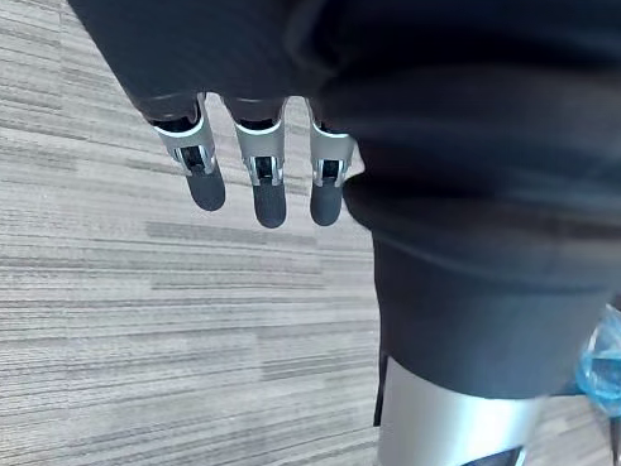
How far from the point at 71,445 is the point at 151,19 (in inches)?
23.76

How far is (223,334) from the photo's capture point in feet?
2.135

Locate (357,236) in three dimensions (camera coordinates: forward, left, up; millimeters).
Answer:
(902, -112, -10)

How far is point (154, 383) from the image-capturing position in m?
0.573

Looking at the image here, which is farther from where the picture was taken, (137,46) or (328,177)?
(328,177)

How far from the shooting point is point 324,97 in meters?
0.065

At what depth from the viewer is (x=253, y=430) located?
0.612 metres

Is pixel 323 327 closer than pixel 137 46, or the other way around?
pixel 137 46

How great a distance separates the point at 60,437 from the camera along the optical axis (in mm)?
498

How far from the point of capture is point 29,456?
0.477 m

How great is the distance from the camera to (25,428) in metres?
0.487

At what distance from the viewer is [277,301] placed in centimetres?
72.7

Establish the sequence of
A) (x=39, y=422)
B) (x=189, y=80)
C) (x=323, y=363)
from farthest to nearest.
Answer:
(x=323, y=363)
(x=39, y=422)
(x=189, y=80)

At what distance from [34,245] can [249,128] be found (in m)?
0.563

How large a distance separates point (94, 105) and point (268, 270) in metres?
0.399

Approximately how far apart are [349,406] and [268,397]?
0.172m

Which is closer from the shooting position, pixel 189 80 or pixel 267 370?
pixel 189 80

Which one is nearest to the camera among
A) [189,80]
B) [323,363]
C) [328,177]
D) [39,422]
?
[189,80]

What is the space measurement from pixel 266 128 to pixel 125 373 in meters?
0.542

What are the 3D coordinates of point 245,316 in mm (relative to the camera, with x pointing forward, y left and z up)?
(683, 114, -150)

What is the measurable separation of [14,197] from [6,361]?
8.99 inches

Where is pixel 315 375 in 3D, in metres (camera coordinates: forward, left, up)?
(0.704, -0.010, -0.271)

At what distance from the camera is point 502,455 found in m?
0.056
